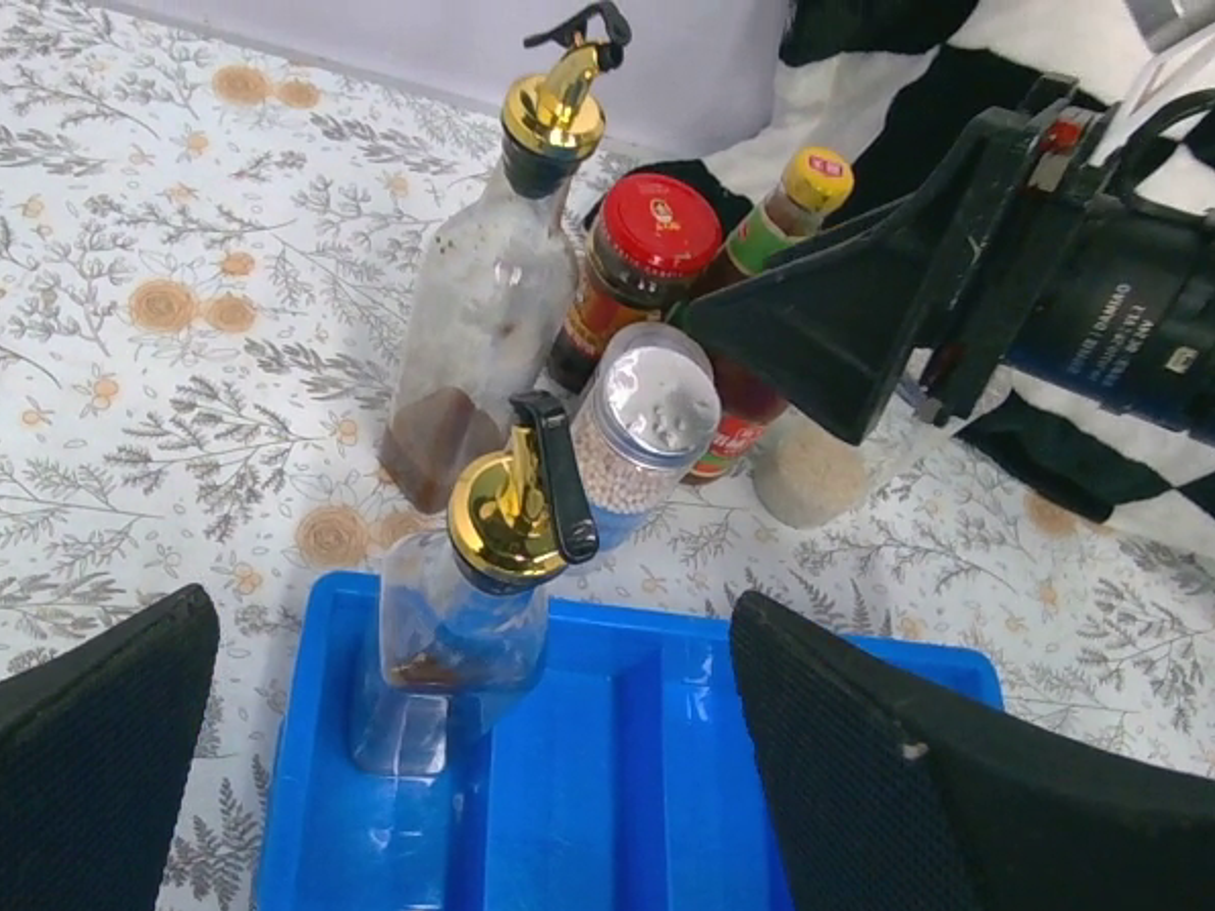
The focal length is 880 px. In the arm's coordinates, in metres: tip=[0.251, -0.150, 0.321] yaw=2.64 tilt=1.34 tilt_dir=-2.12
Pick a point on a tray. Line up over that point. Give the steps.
Tray: pixel (571, 861)
Going straight down, the gripper lands at: (348, 816)
Offset right in the picture ~ 0.113 m
Offset up in the picture ~ -0.018 m
Picture right, in the arm's axes = (cos(yaw), sin(yaw)) = (cos(2.64), sin(2.64)) = (-0.877, 0.481)
Picture up, in the arm's axes = (-sin(yaw), cos(yaw)) = (-0.481, -0.877)
Move = offset right * picture right + offset up * picture up = 0.113 * (-0.877, 0.481) + (-0.018) * (-0.481, -0.877) = (-0.090, 0.070) m
New position = tip + move = (0.251, -0.150) + (-0.090, 0.070) = (0.161, -0.080) m
Distance to move = sqrt((-0.090)**2 + 0.070**2) = 0.114 m
Lined up before the move (within 0.02 m)? 0.114 >= 0.02, so no
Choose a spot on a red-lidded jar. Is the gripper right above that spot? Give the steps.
Red-lidded jar: pixel (655, 235)
Going straight down, the gripper lands at: (348, 816)
Offset right in the picture ~ 0.129 m
Offset up in the picture ~ 0.275 m
Picture right, in the arm's axes = (cos(yaw), sin(yaw)) = (cos(2.64), sin(2.64)) = (-0.877, 0.481)
Picture up, in the arm's axes = (-sin(yaw), cos(yaw)) = (-0.481, -0.877)
Move = offset right * picture right + offset up * picture up = 0.129 * (-0.877, 0.481) + 0.275 * (-0.481, -0.877) = (-0.245, -0.179) m
New position = tip + move = (0.251, -0.150) + (-0.245, -0.179) = (0.006, -0.329) m
Distance to move = sqrt((-0.245)**2 + (-0.179)**2) = 0.303 m
Lined up (within 0.02 m)? 0.303 >= 0.02, so no
